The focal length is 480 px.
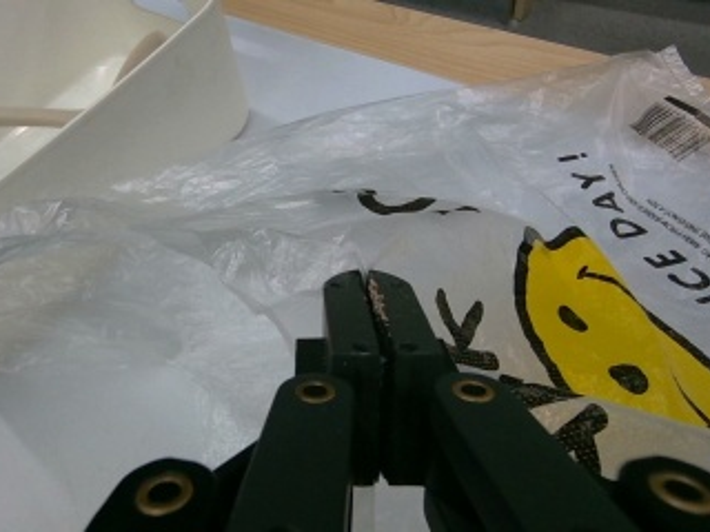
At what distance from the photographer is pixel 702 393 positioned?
0.666 feet

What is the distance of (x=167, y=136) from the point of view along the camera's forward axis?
27.3 centimetres

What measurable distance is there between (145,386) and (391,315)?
20.0cm

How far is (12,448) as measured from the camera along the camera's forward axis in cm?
23.0

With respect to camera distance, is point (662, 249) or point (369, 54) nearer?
point (662, 249)

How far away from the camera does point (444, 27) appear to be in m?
0.408

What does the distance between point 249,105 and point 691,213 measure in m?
0.282

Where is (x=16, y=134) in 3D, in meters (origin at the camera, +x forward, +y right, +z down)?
(0.371, -0.277, -0.108)

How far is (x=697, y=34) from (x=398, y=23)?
122.8 cm

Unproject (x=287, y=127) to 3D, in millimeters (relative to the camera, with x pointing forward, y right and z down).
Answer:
(326, -47, -95)

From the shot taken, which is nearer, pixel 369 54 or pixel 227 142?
pixel 227 142

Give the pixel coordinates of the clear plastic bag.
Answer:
[535,222]

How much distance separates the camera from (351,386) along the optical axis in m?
0.069

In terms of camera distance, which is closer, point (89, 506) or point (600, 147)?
point (89, 506)

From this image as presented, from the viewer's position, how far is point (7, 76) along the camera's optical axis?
13.96 inches

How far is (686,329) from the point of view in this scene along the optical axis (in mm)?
222

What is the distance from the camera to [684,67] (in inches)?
10.98

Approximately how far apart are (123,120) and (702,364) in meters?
0.290
